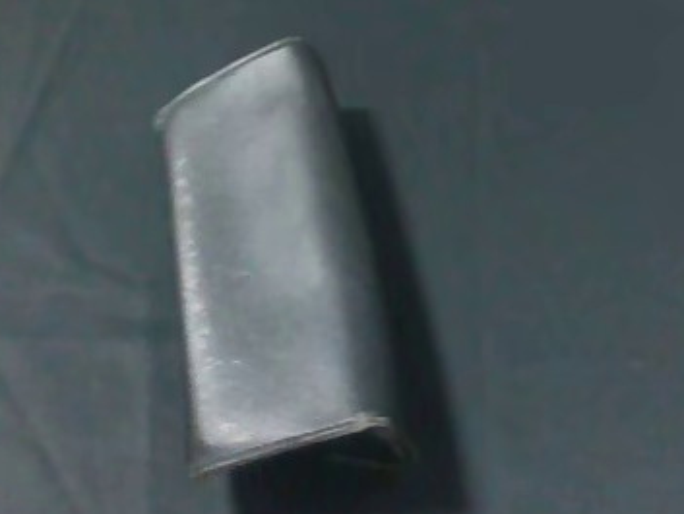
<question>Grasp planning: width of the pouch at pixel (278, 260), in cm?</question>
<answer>around 7.0 centimetres</answer>
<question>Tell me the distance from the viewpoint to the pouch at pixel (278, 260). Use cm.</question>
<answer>around 40.0 centimetres</answer>
